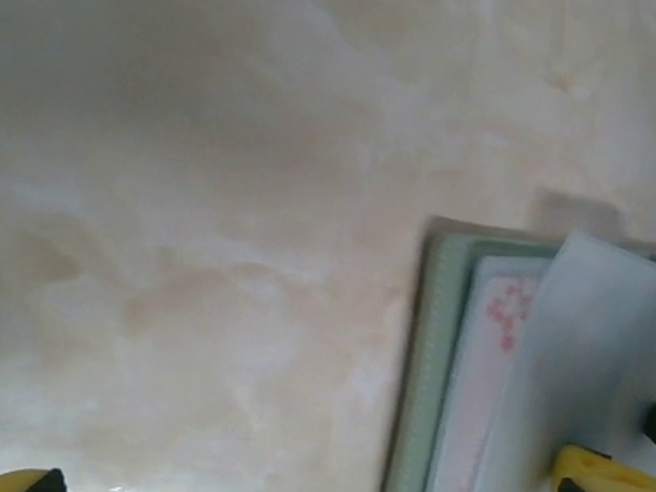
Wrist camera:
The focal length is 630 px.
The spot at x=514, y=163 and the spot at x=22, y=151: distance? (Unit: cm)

12.7 cm

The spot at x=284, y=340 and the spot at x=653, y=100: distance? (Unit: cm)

14.9 cm

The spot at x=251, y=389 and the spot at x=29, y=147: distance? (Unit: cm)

7.1 cm

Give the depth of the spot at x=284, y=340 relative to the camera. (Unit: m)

0.147 m

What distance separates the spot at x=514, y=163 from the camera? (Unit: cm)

17.8 cm

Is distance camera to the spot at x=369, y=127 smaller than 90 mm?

nope

